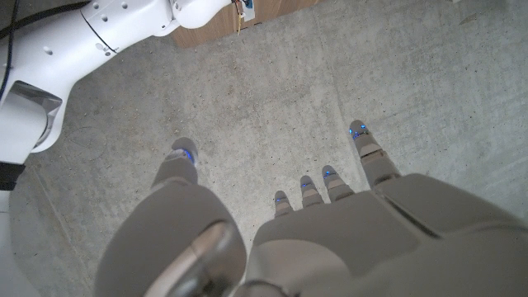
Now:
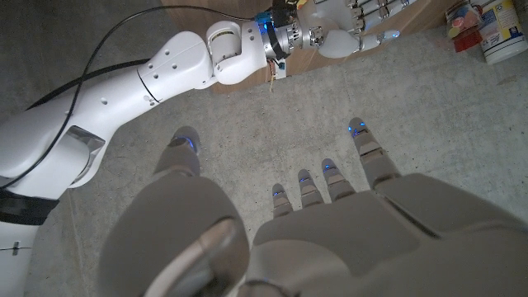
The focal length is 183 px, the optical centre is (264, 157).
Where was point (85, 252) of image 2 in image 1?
[70, 226]
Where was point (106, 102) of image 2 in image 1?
[50, 52]
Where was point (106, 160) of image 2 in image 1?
[70, 131]
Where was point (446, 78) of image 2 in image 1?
[415, 19]
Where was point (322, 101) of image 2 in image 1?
[296, 51]
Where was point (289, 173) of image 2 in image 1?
[267, 128]
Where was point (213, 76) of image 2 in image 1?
[173, 19]
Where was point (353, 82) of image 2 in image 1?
[326, 27]
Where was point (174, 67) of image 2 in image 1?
[124, 6]
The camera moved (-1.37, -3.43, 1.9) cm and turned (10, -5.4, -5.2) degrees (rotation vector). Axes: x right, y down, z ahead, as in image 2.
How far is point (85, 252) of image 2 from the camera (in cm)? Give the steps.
Match in image 1: (70, 226)
Lens distortion: small, but non-square pixels can throw off triangulation
Estimated depth ≈ 69.9 cm
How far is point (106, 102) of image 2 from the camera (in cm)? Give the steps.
Match in image 1: (50, 52)
Lens distortion: small, but non-square pixels can throw off triangulation
Estimated depth ≈ 30.3 cm
